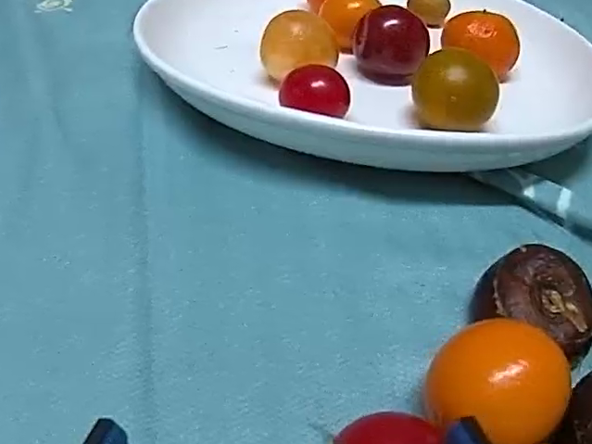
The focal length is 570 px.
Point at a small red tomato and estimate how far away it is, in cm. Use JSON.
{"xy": [316, 90], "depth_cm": 22.4}
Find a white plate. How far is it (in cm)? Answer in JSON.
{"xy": [197, 31], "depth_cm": 30.2}
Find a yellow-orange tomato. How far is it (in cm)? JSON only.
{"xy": [501, 374], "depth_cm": 13.0}
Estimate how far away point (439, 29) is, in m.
0.348
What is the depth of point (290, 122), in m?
0.196
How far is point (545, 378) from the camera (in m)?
0.131
